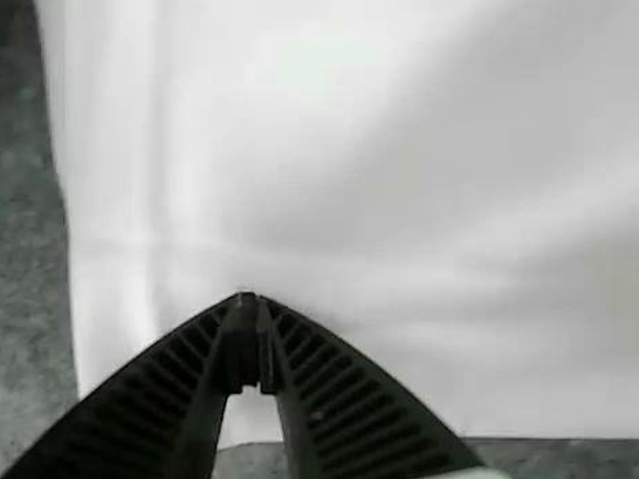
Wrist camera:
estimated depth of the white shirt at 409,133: 5 in
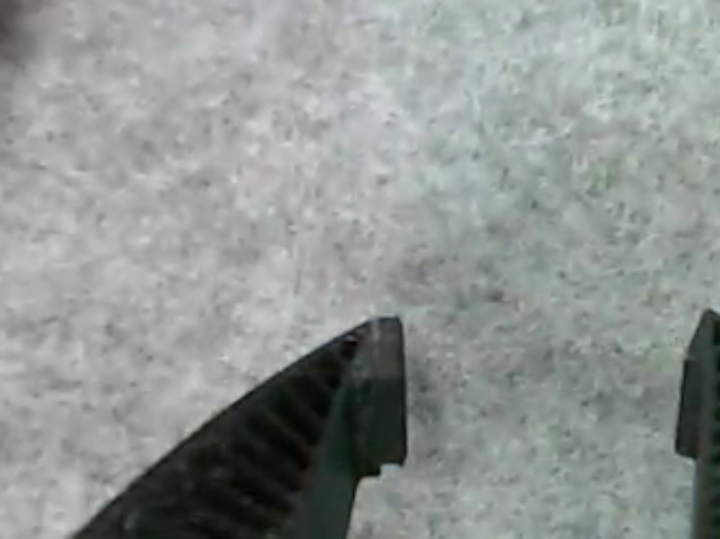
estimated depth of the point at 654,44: 5 in
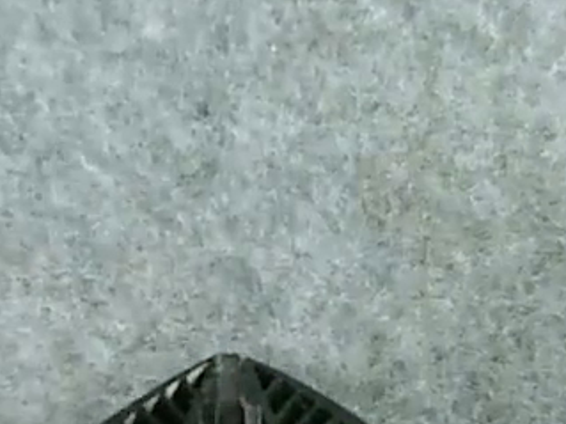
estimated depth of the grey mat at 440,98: 6 in
